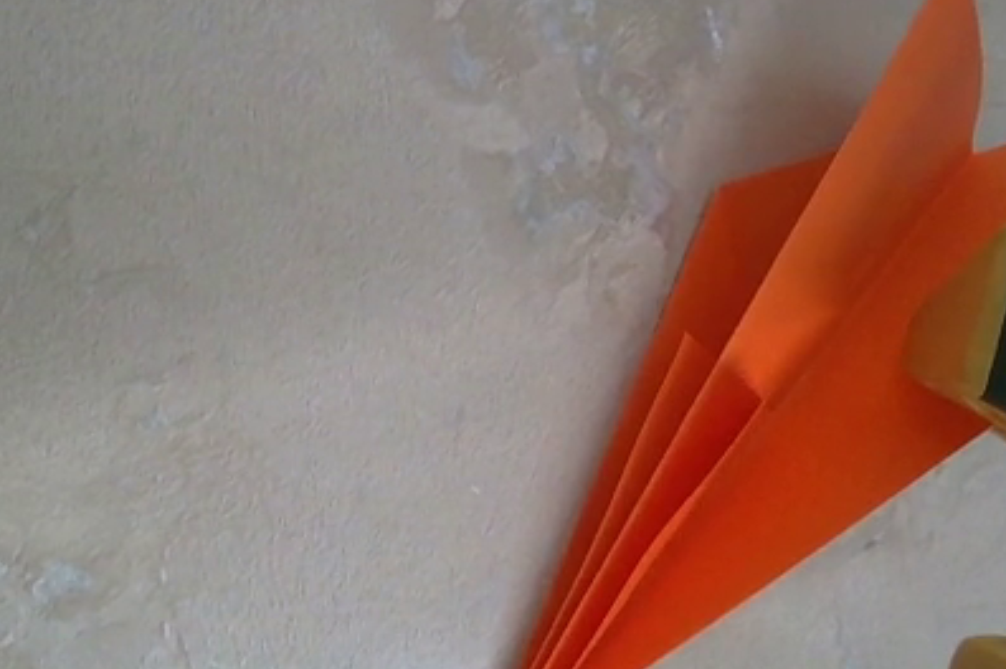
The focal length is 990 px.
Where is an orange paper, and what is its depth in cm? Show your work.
Pixel: (776, 421)
Endpoints: (653, 343), (936, 460)
Apparent size = √((936 - 653)² + (460 - 343)²) = 306 px
Actual size ≈ 6.9 cm
Distance from the camera = focal length · actual size / apparent size = 990 · 6.9 / 306 = 22.3 cm
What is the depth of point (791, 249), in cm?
22.0
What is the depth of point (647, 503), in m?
0.209
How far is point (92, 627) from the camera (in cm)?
15.7
